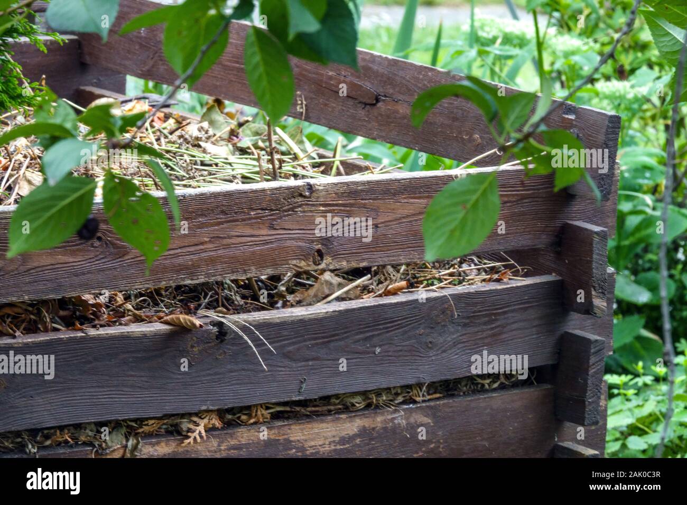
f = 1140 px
Question: Tell me how far into the scene the weathered wood plank at (64, 68) sits, measured from the camera.
Answer: around 2.28 meters

